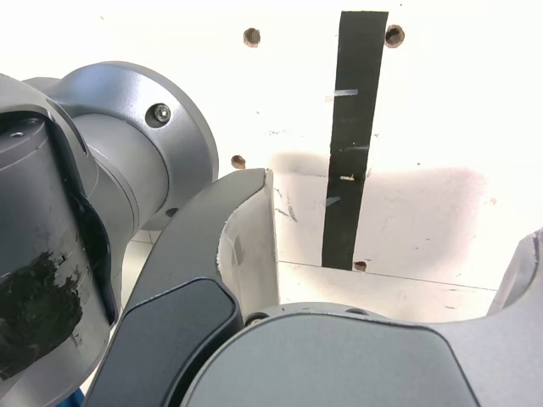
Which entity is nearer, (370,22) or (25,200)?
(25,200)

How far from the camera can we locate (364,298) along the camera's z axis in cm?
23.3

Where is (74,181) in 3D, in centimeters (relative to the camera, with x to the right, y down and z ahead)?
(-6.9, -0.8, 11.6)

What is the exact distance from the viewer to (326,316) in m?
0.060

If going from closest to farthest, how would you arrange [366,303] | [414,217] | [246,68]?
[246,68]
[414,217]
[366,303]

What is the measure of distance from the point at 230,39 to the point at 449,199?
0.469 feet

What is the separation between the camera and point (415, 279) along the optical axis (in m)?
0.215

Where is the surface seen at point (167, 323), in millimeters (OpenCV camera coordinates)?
(-21, 24, 67)

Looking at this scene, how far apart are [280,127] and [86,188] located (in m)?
0.100

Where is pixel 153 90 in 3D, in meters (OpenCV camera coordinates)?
(-0.060, -0.059, 0.170)

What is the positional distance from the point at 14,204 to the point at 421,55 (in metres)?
0.166

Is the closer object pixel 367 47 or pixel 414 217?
pixel 367 47

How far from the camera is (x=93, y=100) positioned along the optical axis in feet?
0.554

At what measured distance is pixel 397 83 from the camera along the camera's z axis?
0.511 ft

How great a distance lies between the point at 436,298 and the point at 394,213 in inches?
2.95

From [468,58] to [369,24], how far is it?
46 millimetres

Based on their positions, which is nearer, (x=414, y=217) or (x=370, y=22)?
(x=370, y=22)

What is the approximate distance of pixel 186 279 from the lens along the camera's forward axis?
7.5cm

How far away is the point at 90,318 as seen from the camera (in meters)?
0.135

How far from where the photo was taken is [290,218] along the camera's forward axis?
21.0 centimetres

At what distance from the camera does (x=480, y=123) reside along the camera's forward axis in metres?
0.157

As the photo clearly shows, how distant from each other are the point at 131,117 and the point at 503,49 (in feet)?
0.575

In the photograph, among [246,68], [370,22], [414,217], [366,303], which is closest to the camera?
[370,22]
